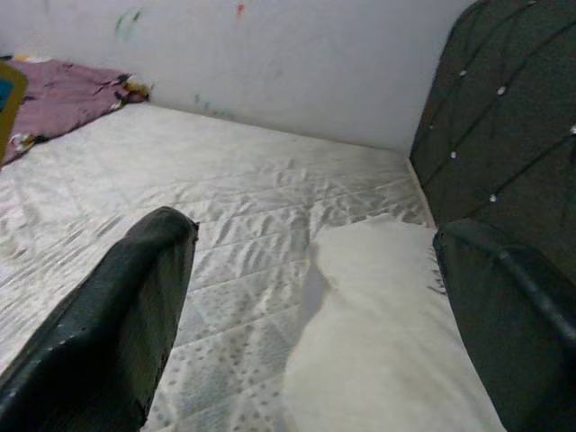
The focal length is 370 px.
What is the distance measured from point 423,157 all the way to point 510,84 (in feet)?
1.493

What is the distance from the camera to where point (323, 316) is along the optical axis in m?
0.452

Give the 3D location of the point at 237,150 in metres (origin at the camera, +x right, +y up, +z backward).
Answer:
(-0.166, 0.200, -1.189)

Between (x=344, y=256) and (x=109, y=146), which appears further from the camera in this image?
(x=109, y=146)

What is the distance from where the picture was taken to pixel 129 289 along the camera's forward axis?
0.201 ft

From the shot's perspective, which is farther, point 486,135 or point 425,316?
point 486,135

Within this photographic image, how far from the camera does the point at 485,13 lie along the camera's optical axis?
0.948 meters

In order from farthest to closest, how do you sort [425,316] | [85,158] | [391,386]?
[85,158] → [425,316] → [391,386]

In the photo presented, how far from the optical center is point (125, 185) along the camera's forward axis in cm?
90.0

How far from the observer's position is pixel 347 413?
340 millimetres

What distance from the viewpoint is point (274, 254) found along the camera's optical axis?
0.758 m

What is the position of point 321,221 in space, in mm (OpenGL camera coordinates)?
(80, -21, -893)

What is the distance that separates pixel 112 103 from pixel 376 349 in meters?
1.325

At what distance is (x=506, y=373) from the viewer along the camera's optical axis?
0.238ft

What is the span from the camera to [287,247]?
783 mm

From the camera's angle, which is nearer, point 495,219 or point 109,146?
point 495,219

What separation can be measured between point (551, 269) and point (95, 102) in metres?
1.502

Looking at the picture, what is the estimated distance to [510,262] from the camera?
0.071m

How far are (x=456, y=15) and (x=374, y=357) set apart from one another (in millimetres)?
1185

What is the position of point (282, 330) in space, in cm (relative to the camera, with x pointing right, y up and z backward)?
(-1.0, -18.9, -59.4)

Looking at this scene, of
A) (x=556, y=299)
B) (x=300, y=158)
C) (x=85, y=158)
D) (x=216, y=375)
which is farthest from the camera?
(x=300, y=158)

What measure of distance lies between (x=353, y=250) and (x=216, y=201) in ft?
1.451
